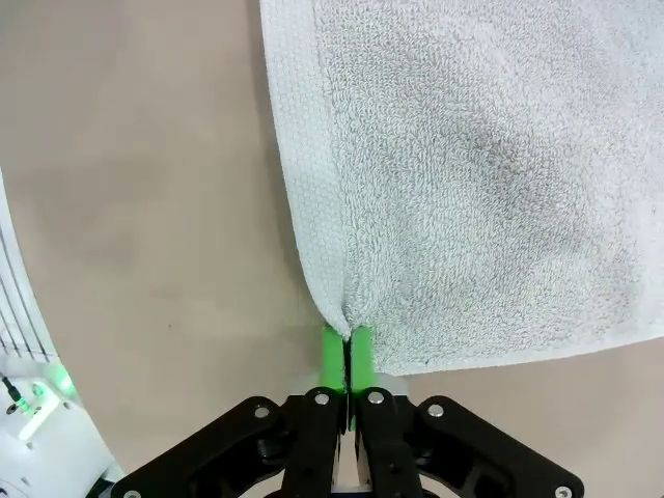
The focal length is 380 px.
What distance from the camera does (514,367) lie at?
0.535 ft

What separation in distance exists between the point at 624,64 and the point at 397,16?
97mm

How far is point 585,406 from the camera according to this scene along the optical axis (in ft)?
0.582

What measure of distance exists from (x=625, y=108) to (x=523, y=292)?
9.2 cm

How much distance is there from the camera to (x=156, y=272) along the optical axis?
0.478 ft

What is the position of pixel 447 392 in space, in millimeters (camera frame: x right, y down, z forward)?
(55, 66, 168)

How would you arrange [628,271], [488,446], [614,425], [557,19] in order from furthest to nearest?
[614,425] → [628,271] → [557,19] → [488,446]

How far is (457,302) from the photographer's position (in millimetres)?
145

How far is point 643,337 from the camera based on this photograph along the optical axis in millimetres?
154

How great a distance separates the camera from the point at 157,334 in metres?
0.158

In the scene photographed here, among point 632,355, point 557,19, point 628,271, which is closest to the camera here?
point 557,19

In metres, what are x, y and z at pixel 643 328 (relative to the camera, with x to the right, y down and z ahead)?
(0.168, 0.039, 0.151)

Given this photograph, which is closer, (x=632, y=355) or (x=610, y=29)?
(x=610, y=29)

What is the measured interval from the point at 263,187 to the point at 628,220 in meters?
0.158

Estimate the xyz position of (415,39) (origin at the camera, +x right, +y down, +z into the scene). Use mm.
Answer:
(28, -73, 111)

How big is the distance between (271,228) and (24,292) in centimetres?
37.4

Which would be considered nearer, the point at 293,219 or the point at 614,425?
the point at 293,219

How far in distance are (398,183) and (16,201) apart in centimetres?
17.6

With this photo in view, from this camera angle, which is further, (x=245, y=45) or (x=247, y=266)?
(x=247, y=266)

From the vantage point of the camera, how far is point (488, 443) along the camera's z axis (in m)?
0.083

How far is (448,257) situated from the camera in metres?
0.139

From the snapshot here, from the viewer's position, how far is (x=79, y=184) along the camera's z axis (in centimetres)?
13.0

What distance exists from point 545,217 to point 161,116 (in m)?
0.152
